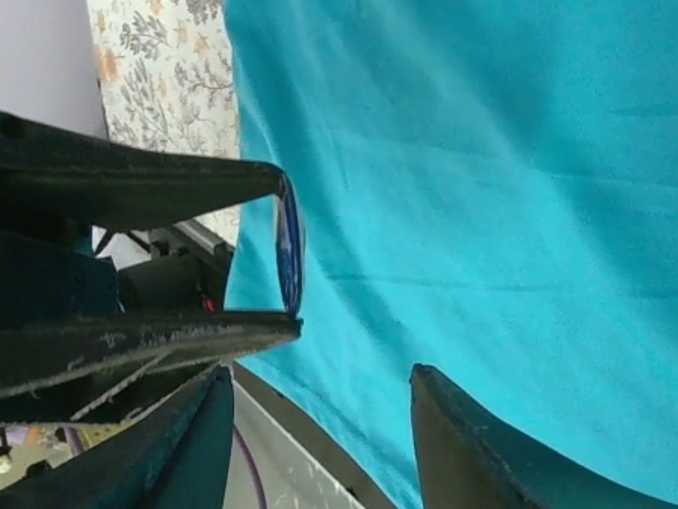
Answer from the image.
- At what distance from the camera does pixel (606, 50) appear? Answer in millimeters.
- roughly 219 millimeters
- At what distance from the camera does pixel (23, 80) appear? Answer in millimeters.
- roughly 709 millimeters
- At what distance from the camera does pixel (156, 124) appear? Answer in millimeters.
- roughly 564 millimeters
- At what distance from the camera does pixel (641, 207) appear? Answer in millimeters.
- roughly 222 millimeters
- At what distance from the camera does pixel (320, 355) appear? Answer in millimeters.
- roughly 430 millimeters
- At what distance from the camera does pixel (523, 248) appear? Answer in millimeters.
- roughly 268 millimeters
